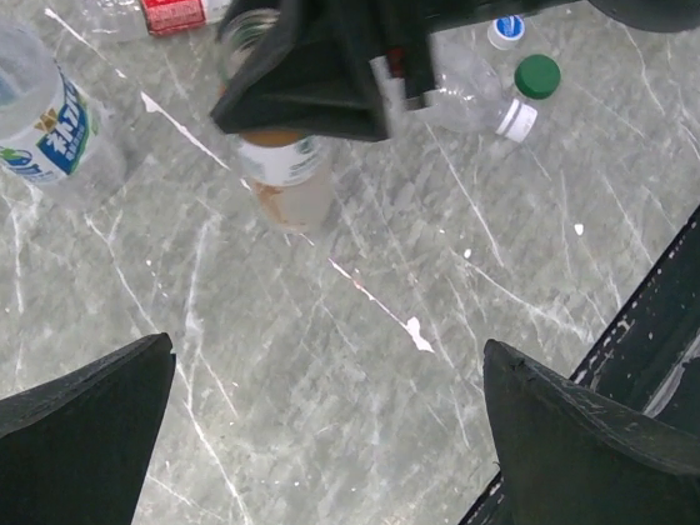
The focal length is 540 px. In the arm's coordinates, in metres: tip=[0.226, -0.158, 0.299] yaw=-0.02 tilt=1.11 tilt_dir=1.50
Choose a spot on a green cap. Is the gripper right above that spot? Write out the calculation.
Green cap: pixel (539, 70)
Where the gripper would land: (304, 387)
Gap right in the image ~ 0.205 m
Gap up in the image ~ 0.289 m
Image right, in the arm's axes = (cos(yaw), sin(yaw)) = (cos(-0.02), sin(-0.02)) = (1.000, -0.020)
Image up, in the arm's axes = (-sin(yaw), cos(yaw)) = (0.020, 1.000)
Move = gap right * image right + gap up * image up = 0.205 * (1.000, -0.020) + 0.289 * (0.020, 1.000) = (0.211, 0.285) m
Target = tip + move = (0.226, -0.158) + (0.211, 0.285) = (0.437, 0.127) m
Distance to move = sqrt(0.211**2 + 0.285**2) = 0.355 m
Lined up (within 0.02 m)? 0.355 >= 0.02, so no
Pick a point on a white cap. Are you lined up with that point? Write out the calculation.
White cap: pixel (520, 115)
Where the gripper would land: (304, 387)
Gap right in the image ~ 0.171 m
Gap up in the image ~ 0.223 m
Image right, in the arm's axes = (cos(yaw), sin(yaw)) = (cos(-0.02), sin(-0.02)) = (1.000, -0.020)
Image up, in the arm's axes = (-sin(yaw), cos(yaw)) = (0.020, 1.000)
Move = gap right * image right + gap up * image up = 0.171 * (1.000, -0.020) + 0.223 * (0.020, 1.000) = (0.175, 0.220) m
Target = tip + move = (0.226, -0.158) + (0.175, 0.220) = (0.401, 0.062) m
Distance to move = sqrt(0.175**2 + 0.220**2) = 0.281 m
Lined up (within 0.02 m)? 0.281 >= 0.02, so no
